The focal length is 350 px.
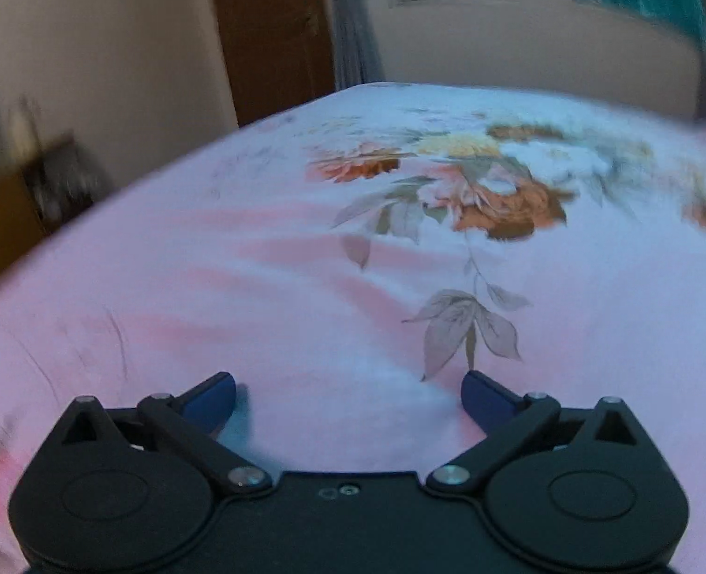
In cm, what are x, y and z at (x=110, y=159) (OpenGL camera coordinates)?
(-135.8, 72.3, -148.3)

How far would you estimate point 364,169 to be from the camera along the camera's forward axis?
29.8 cm

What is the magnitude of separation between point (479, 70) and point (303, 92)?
0.94 metres

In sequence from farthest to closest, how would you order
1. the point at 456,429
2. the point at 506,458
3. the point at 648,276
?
the point at 648,276
the point at 456,429
the point at 506,458

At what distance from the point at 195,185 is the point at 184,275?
0.624 feet

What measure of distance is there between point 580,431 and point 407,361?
0.08 meters

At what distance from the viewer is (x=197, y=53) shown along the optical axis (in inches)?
64.70

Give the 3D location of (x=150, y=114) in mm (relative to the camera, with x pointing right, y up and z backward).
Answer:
(-1192, 1023, -1584)

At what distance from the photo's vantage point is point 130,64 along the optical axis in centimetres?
134.9

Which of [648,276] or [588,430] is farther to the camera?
[648,276]

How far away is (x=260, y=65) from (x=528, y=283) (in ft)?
6.85

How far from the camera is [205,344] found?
0.16 meters

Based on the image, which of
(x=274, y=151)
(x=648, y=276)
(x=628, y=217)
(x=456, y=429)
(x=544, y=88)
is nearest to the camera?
(x=456, y=429)

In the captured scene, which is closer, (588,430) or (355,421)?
(588,430)

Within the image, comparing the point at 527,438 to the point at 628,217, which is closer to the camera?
the point at 527,438

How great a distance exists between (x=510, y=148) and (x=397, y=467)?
13.22 inches

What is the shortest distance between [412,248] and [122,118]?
2.07 meters

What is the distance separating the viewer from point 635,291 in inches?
5.23

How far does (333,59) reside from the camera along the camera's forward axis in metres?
1.47

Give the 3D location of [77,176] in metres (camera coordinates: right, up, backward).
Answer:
(-1.430, 0.582, -1.291)

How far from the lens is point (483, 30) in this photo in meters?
1.15

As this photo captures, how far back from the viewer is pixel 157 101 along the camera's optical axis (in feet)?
5.21

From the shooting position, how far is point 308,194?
267 mm
